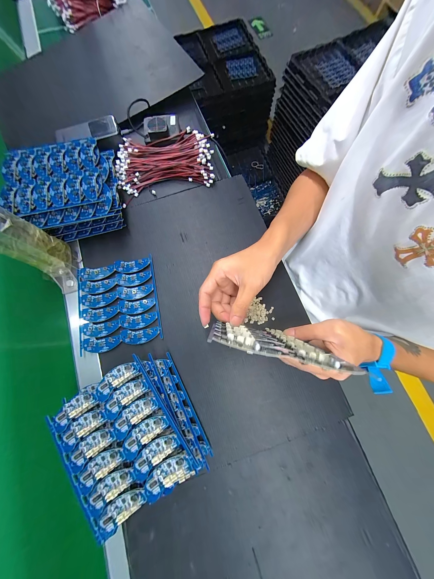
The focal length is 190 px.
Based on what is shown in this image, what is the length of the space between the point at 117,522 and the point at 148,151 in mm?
587

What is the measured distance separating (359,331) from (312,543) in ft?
0.980

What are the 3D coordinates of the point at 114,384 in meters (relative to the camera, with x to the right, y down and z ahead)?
(-0.135, 0.125, 0.248)

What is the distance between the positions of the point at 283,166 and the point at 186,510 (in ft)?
4.743

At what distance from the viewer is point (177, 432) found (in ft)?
0.778

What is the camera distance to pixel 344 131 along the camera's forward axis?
23.9 centimetres

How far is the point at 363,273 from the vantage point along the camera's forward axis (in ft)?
1.058

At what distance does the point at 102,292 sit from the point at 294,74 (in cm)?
114.6

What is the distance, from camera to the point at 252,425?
29.0cm

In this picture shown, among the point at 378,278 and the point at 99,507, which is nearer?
the point at 99,507

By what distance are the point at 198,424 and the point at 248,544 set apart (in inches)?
6.50

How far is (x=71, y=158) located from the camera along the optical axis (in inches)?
12.72

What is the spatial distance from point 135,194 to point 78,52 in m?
0.469

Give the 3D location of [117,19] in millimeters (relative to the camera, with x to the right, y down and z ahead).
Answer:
(-264, -721, 503)

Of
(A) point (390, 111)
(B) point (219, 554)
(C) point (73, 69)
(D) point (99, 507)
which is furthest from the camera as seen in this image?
(C) point (73, 69)

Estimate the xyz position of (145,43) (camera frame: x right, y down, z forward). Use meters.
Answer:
(-0.175, -0.601, 0.462)

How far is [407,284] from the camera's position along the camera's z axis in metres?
0.251

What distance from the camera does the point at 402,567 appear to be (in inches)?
9.82

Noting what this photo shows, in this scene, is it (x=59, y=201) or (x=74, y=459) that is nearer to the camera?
(x=74, y=459)

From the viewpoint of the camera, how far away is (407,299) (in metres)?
0.264

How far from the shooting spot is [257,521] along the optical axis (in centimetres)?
26.6

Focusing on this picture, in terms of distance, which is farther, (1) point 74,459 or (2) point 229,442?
(2) point 229,442

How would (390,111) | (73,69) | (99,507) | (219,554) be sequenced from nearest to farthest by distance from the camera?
(390,111) < (99,507) < (219,554) < (73,69)
